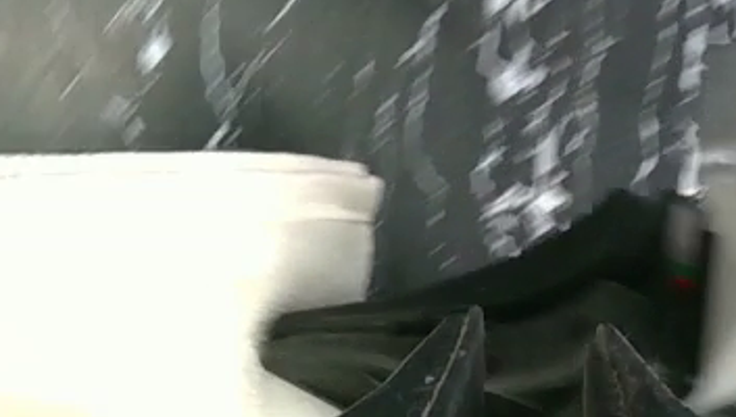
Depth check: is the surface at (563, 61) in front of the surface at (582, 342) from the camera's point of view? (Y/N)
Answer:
N
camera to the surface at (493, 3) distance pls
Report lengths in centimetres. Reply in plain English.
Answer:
The camera is 32.7 cm from the surface at (493, 3).
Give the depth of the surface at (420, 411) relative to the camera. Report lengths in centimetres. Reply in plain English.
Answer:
That's 10.4 cm.
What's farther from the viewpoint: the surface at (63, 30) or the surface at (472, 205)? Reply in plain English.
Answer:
The surface at (472, 205) is further.
